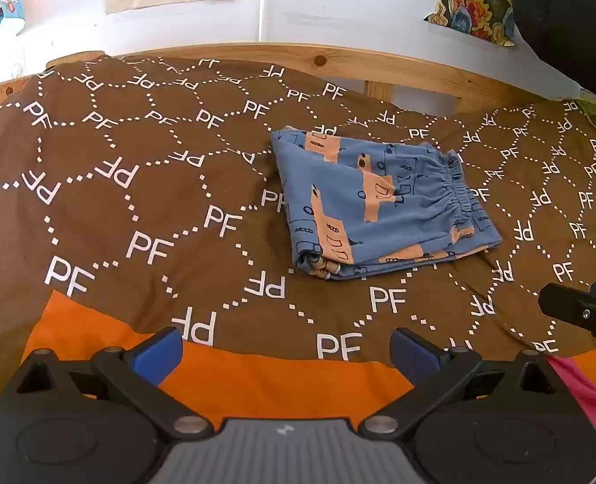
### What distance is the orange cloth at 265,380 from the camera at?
197mm.

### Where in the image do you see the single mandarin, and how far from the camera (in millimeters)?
Not found.

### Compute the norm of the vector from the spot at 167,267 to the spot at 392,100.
492mm.

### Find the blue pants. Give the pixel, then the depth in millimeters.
376,205, 312mm

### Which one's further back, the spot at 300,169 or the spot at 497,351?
The spot at 300,169.

